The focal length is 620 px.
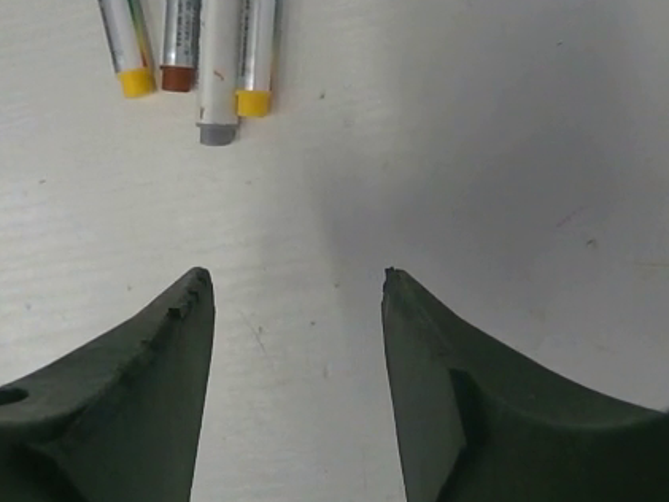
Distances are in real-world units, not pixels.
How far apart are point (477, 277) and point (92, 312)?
13.0cm

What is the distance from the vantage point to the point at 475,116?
6.97 inches

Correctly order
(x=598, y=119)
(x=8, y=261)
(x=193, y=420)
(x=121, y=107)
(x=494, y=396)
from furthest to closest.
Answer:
(x=8, y=261), (x=121, y=107), (x=598, y=119), (x=193, y=420), (x=494, y=396)

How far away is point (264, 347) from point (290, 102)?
80 mm

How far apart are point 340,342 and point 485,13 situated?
10.8 centimetres

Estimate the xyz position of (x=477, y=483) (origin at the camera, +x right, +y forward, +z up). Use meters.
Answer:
(0.016, 0.073, -0.026)

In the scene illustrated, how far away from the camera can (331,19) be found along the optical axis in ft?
0.583

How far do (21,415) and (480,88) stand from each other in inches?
5.84

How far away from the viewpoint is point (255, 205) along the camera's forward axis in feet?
0.639

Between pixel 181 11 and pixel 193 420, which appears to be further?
pixel 181 11

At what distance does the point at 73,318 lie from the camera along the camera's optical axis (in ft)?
0.708

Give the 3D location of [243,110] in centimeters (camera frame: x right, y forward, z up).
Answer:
(-2.7, 18.1, 4.2)

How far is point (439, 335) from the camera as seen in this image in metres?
0.102

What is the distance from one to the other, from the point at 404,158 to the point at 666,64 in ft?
0.243

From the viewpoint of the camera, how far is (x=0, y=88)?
0.201 metres

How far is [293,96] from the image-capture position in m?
0.185

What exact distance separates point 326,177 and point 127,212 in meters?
0.069

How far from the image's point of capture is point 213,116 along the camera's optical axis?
0.180 meters

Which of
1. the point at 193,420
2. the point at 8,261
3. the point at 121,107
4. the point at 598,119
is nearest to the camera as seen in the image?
the point at 193,420

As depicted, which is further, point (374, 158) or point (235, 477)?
point (235, 477)

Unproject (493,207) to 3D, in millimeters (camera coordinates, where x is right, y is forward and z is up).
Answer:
(46, 182, 13)

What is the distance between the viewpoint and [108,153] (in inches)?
7.85

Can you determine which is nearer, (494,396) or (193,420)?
(494,396)
